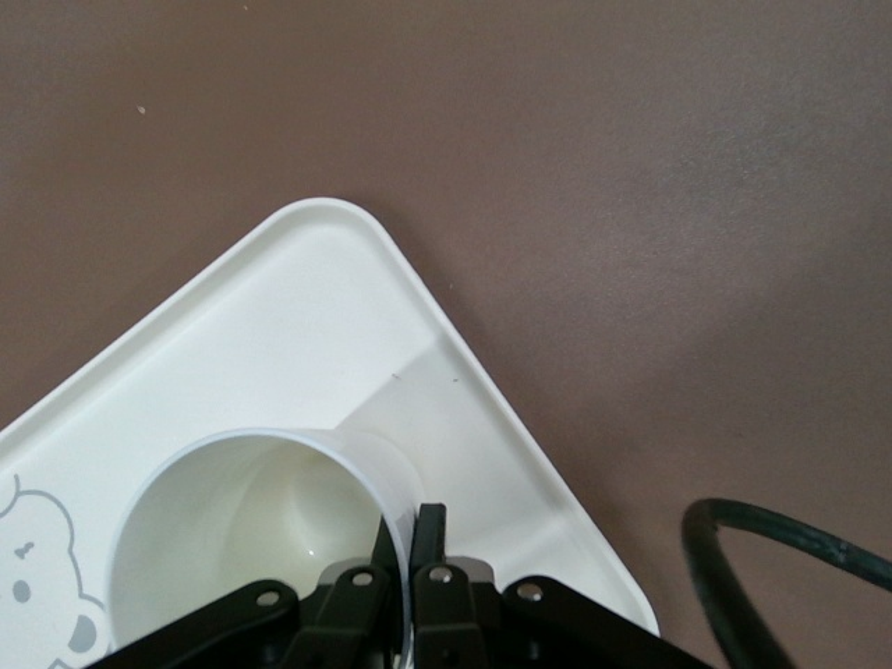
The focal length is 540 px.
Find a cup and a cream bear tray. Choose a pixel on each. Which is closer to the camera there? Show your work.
Cup: pixel (248, 505), depth: about 18.0 cm
Cream bear tray: pixel (311, 328), depth: about 21.8 cm
Compare the depths: 18.0 < 21.8
Closer to the camera: cup
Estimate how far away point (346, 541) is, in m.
0.20
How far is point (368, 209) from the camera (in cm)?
22.1
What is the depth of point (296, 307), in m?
0.22
